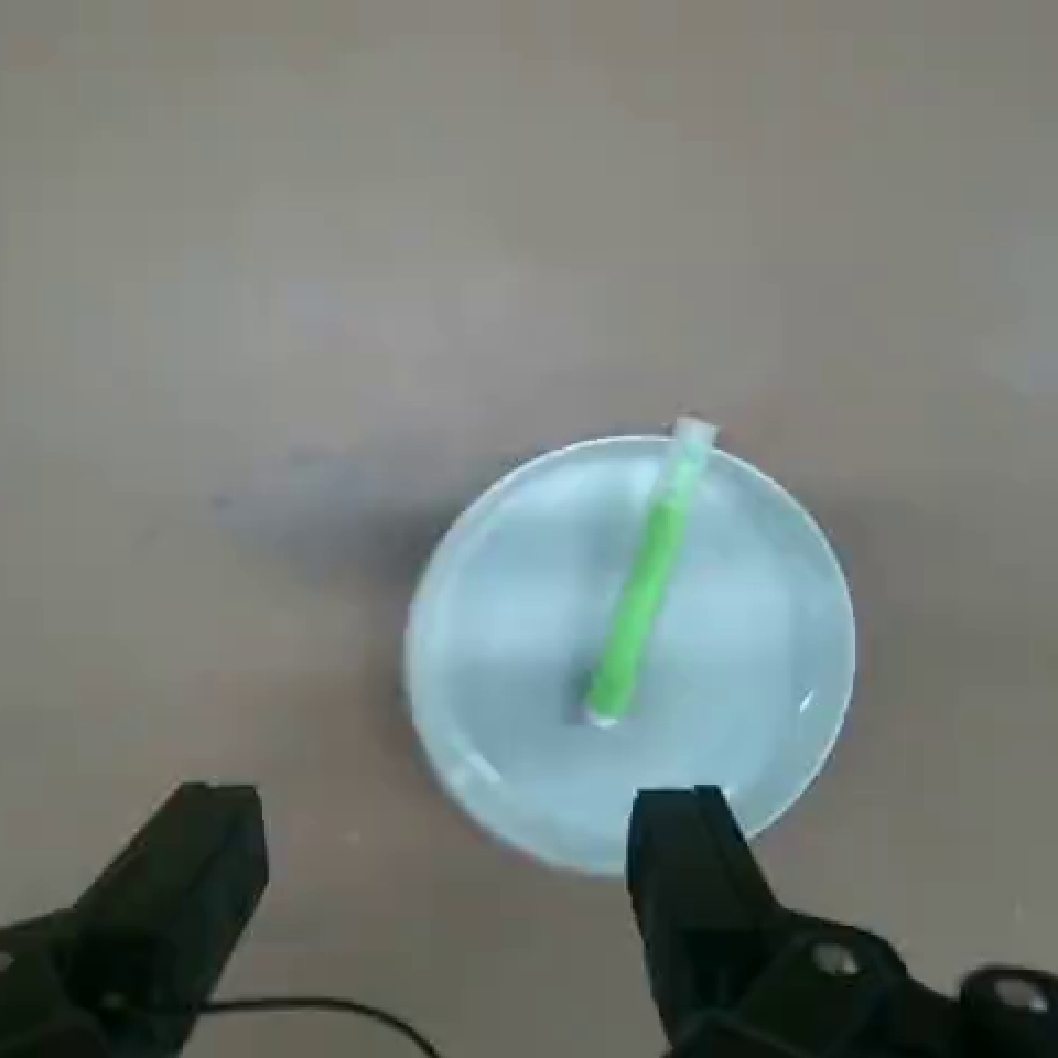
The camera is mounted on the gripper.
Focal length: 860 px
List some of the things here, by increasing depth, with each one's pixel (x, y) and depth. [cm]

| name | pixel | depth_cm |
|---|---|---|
| green marker | [609, 697] | 35.9 |
| white plate | [746, 691] | 36.7 |

